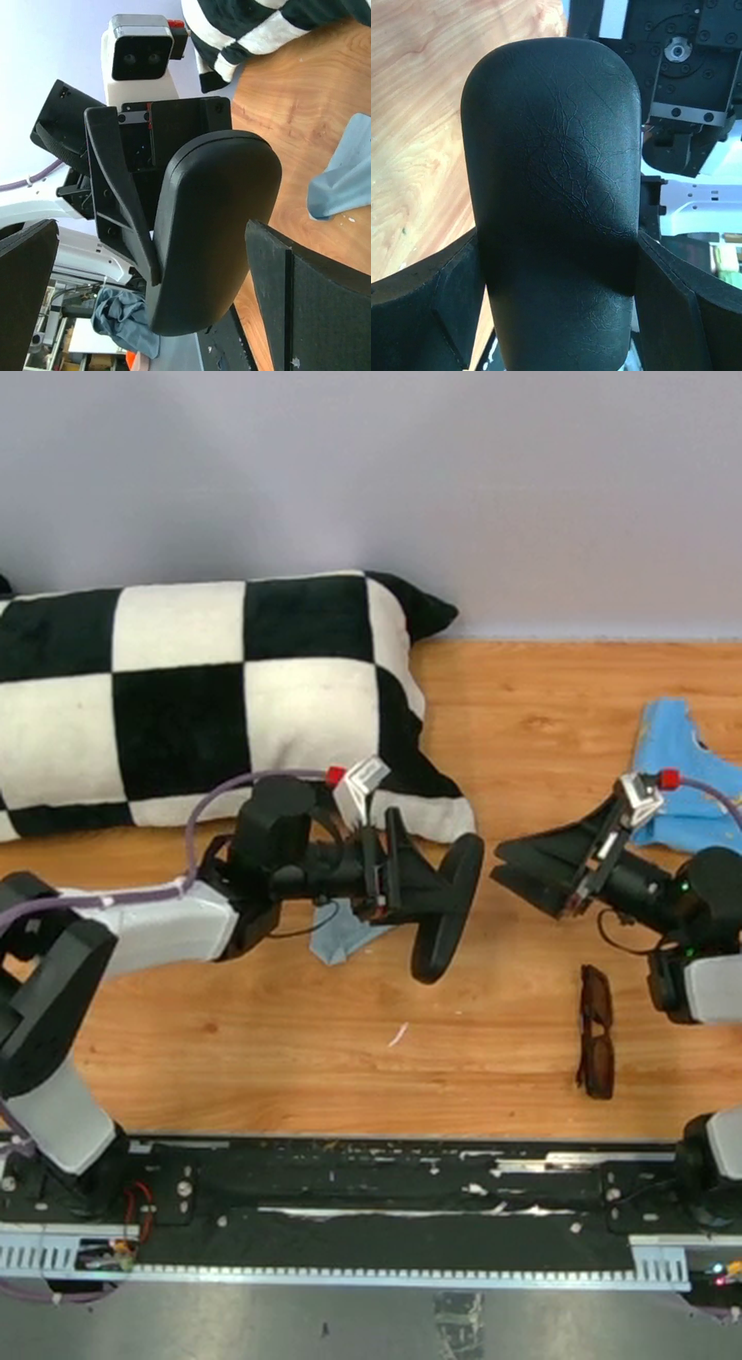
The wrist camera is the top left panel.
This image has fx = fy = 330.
(1) How far is the case at (209, 232) from my fingertips (inches)? Return JSON.
Solution: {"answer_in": 1.3}
